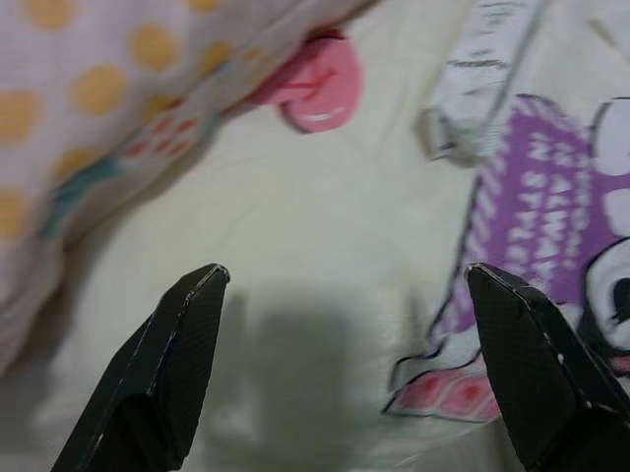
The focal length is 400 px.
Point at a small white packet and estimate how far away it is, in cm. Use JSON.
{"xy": [477, 73], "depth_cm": 18.4}
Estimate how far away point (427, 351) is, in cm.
18.5
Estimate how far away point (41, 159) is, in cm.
12.0
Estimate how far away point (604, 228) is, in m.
0.199
